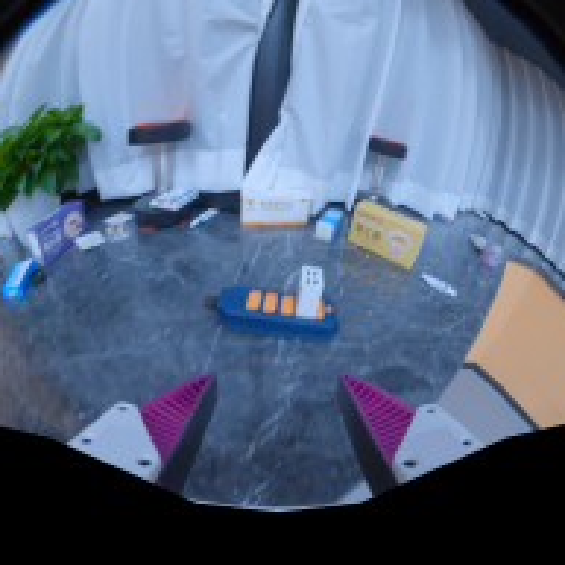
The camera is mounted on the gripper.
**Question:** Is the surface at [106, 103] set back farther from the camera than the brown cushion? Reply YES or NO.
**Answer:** no brown cushion in view

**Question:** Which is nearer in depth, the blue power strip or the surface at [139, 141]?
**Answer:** blue power strip

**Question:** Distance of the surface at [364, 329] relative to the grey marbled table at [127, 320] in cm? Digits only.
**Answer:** 36.6

